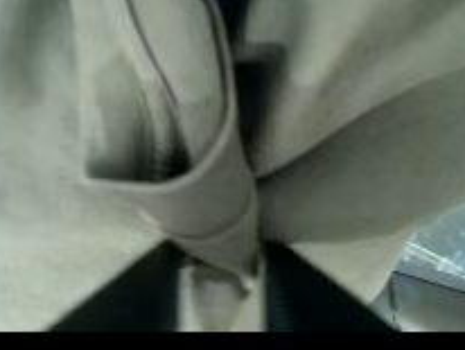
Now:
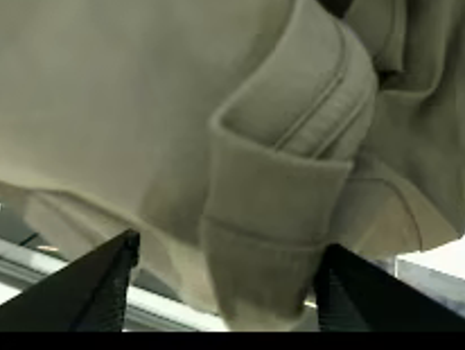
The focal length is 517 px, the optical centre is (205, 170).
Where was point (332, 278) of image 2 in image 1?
on the gripper
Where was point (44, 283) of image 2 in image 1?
on the gripper
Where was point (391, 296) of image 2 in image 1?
on the gripper
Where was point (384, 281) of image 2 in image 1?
on the gripper
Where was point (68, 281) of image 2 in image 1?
on the gripper
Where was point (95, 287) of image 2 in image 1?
on the gripper
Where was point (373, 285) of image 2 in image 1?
on the gripper
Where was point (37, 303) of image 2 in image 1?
on the gripper
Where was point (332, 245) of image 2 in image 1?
on the gripper
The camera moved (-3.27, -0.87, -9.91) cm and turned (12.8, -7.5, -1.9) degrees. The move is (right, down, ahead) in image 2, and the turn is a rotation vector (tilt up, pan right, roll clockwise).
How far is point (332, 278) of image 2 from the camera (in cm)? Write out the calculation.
In image 1: it moves with the camera, so can't triangulate
Estimated depth ≈ 13.6 cm
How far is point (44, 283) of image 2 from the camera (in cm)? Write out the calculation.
In image 1: it moves with the camera, so can't triangulate
Estimated depth ≈ 11.9 cm
